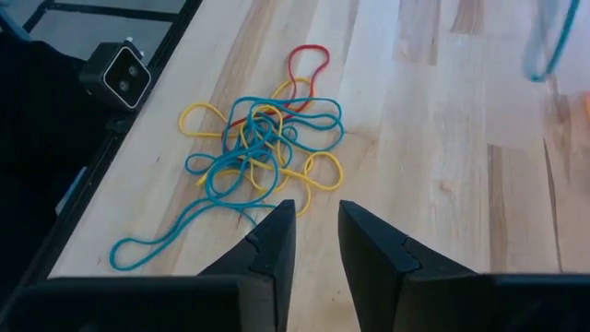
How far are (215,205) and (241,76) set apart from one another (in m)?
0.136

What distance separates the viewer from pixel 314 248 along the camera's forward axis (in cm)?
22.1

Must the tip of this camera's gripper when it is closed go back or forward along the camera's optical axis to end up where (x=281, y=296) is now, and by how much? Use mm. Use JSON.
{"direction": "back", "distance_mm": 42}

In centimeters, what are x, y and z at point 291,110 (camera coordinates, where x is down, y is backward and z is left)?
(-5.0, -27.7, 0.2)

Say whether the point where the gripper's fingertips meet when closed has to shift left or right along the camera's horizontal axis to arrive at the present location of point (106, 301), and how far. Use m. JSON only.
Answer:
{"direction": "left", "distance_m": 0.032}

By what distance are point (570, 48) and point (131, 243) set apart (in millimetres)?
430

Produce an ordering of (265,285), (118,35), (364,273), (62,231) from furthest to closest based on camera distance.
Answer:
(118,35), (62,231), (364,273), (265,285)

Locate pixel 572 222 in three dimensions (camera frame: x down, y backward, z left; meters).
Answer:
(0.042, -0.215, -0.201)

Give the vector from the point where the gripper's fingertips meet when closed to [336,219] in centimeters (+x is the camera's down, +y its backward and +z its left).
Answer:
(2.4, -12.1, -2.2)

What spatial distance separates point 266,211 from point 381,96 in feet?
0.487

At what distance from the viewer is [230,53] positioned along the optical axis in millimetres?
317

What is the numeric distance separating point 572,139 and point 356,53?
0.198m

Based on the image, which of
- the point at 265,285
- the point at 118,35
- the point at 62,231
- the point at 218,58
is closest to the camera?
the point at 265,285

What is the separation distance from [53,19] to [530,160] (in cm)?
229.6

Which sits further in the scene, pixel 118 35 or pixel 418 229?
pixel 118 35

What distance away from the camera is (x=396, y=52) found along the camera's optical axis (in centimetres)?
30.0

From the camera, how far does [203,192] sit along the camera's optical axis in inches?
9.79

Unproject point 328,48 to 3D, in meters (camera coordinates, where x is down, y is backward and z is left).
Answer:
(-0.119, -0.309, -0.036)

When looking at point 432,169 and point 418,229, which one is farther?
point 432,169

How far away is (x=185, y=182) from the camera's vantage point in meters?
0.254

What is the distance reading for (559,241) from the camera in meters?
0.210

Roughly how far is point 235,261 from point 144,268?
0.198 m

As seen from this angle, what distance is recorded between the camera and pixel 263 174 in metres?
0.251

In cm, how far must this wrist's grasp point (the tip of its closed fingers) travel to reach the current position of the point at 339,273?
12.1

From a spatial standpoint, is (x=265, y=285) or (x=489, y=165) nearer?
(x=265, y=285)

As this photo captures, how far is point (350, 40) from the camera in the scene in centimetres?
31.2

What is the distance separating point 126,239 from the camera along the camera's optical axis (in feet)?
0.771
